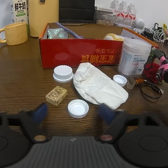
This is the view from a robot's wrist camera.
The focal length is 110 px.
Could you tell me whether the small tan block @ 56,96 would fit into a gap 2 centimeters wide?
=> no
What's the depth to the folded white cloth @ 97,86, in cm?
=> About 18.6 centimeters from the camera.
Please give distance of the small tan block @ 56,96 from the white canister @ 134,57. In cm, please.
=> Roughly 16.9 centimeters in a straight line.
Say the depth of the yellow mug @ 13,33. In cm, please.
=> About 36.3 centimeters from the camera.
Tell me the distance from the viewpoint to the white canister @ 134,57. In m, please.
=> It's roughly 0.207 meters from the lens.
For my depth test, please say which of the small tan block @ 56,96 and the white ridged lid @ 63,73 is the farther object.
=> That would be the white ridged lid.
